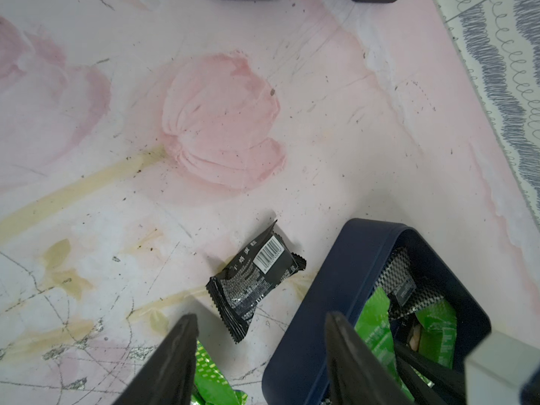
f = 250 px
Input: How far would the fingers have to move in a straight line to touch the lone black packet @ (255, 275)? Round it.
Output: 0.10 m.
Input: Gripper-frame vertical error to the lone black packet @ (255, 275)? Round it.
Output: 0.06 m down.
